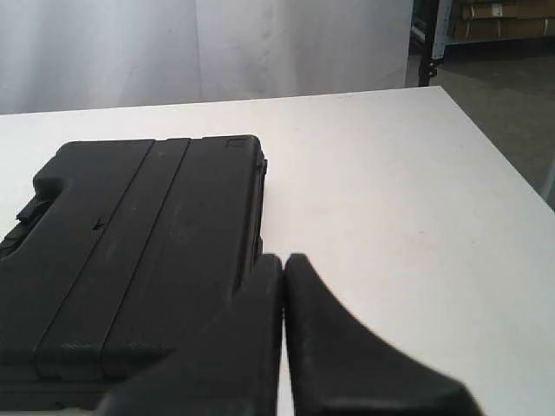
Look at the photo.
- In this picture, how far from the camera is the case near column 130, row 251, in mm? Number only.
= 310
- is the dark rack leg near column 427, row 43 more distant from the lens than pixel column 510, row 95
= no
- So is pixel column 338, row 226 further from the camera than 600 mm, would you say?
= no
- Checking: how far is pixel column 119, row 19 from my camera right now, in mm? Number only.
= 769
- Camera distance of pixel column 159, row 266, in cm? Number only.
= 29.7
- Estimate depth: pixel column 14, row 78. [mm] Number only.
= 805
